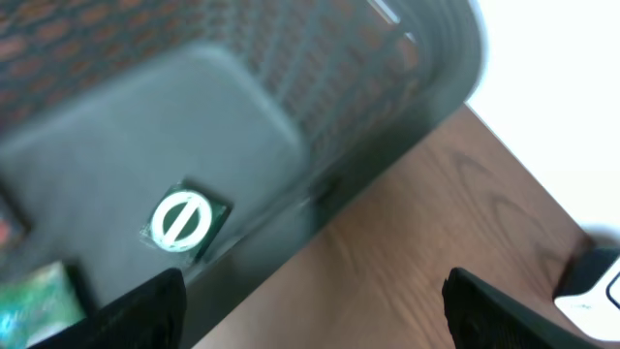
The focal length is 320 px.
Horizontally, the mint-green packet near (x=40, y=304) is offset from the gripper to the left.
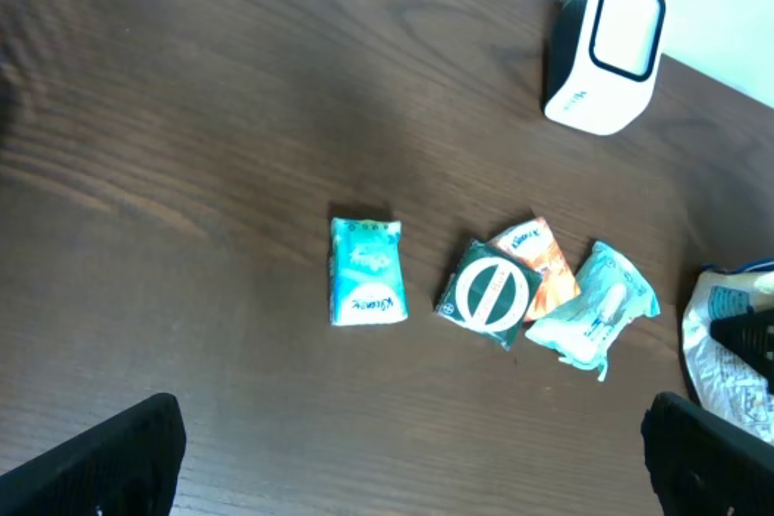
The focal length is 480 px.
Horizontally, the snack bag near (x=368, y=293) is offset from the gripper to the left.
